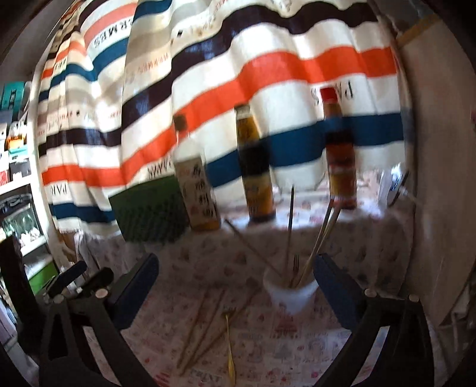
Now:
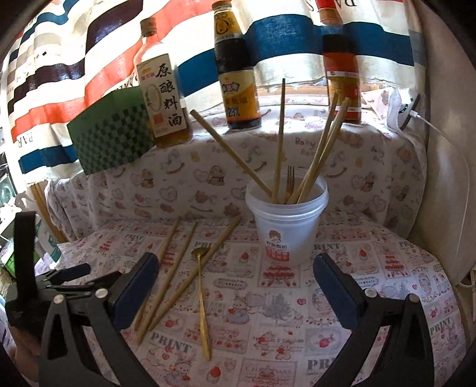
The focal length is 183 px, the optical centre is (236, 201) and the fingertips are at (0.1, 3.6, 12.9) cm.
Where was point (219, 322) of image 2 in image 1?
[241, 362]
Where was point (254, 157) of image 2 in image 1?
[270, 244]
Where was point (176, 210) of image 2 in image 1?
[206, 279]
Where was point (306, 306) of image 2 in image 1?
[304, 351]
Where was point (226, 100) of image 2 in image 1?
[248, 199]
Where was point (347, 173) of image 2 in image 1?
[342, 250]
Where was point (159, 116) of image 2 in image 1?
[194, 208]
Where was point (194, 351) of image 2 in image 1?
[223, 380]
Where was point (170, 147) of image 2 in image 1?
[204, 234]
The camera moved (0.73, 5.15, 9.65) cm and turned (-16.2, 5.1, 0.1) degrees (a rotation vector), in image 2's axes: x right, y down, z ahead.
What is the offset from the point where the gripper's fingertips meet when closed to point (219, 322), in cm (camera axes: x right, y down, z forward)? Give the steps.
Same point in image 1: (241, 362)
Lens distortion: too large to triangulate
Estimated depth ≈ 17.1 cm
Right of the camera ≈ -2.0 cm
Down from the camera ≈ 13.6 cm
Offset = (right, down, depth) - fingertips = (-2.0, 13.6, 17.1) - (0.1, 3.6, 12.9) = (-2.1, 10.0, 4.2) cm
Would closing now pinch that exact spot? no
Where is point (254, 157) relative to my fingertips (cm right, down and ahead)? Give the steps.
Same point in image 1: (270, 244)
Lens distortion: too large to triangulate
Estimated depth ≈ 26.4 cm
Right of the camera ≈ 2.7 cm
Down from the camera ≈ -6.5 cm
Offset = (right, down, depth) - fingertips = (2.7, -6.5, 26.4) - (0.1, 3.6, 12.9) = (2.6, -10.1, 13.5) cm
Would closing now pinch that exact spot? no
